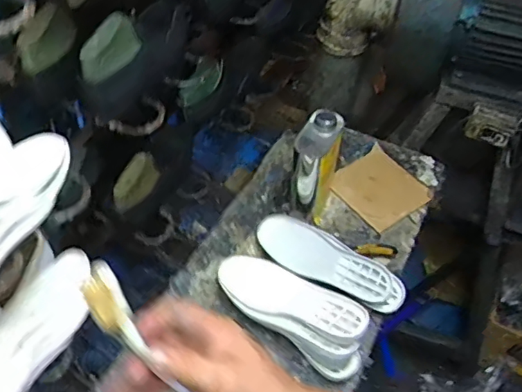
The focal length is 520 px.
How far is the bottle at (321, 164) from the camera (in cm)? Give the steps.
Edges: (335, 111), (311, 217)
Actual span ≈ 19.3 cm
Apparent span = √((335 - 311)² + (217 - 111)²) = 109 px
Depth = focal length · actual span / apparent span = 520 · 19.3 / 109 = 92.1 cm
